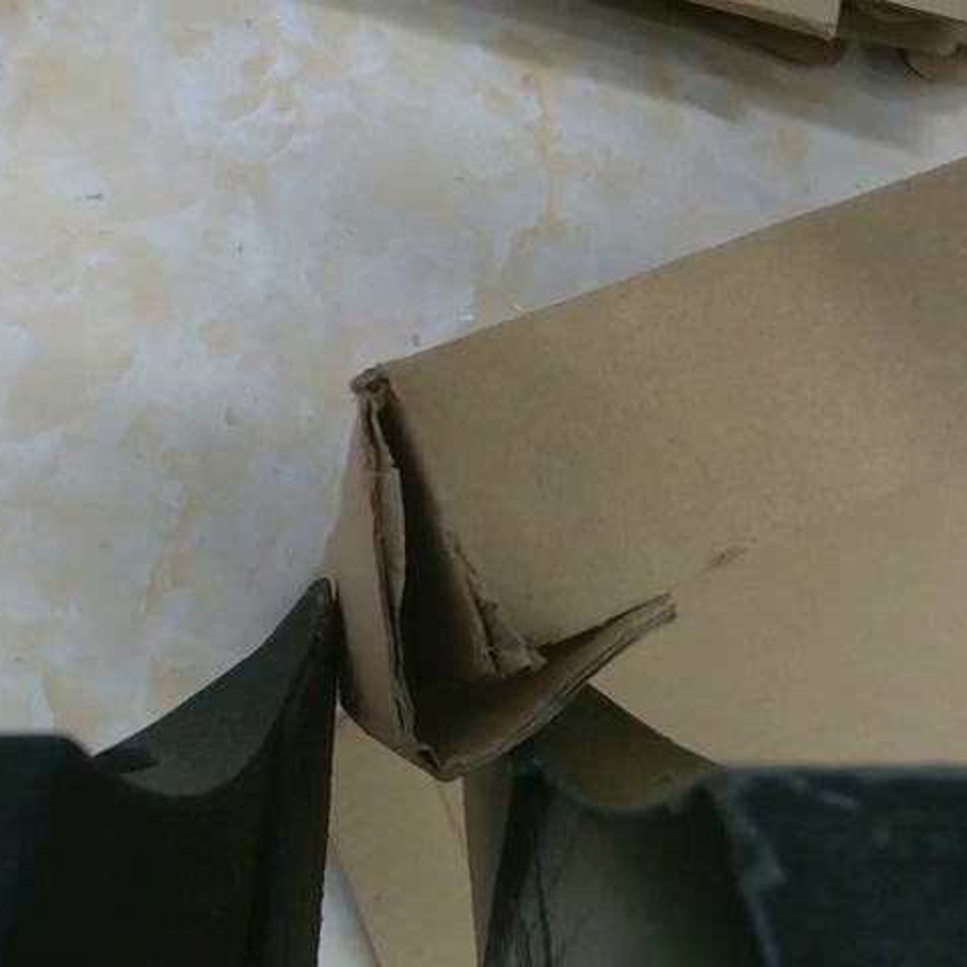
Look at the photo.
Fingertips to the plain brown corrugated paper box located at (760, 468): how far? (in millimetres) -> 78
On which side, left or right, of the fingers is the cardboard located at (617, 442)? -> right
